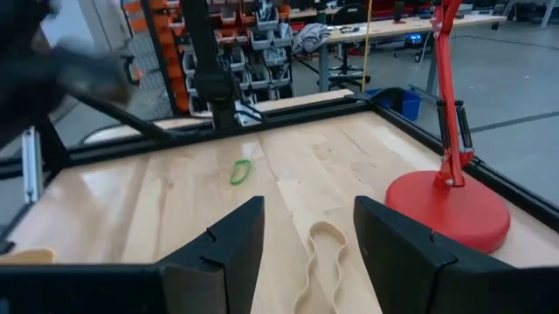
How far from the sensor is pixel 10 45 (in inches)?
6.62

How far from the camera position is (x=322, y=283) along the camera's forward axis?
0.311 meters

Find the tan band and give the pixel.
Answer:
(319,253)

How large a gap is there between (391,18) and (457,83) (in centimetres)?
109.9

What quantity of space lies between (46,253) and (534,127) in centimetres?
293.7

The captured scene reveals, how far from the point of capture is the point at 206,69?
1.848 ft

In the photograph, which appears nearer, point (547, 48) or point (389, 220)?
point (389, 220)

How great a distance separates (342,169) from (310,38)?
5.861ft

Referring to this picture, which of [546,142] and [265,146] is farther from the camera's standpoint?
[546,142]

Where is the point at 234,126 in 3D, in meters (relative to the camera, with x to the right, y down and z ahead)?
(-0.106, -0.072, 0.645)

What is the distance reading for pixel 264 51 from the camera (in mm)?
2098

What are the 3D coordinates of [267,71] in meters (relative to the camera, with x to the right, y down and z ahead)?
(-0.103, -0.665, 2.166)

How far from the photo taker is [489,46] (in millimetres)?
4481

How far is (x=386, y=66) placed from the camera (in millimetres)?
3806

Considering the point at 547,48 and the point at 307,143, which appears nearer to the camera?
the point at 307,143

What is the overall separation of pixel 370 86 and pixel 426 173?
9.783ft

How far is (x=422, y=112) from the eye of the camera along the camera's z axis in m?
2.597

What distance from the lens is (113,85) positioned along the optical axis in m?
0.183
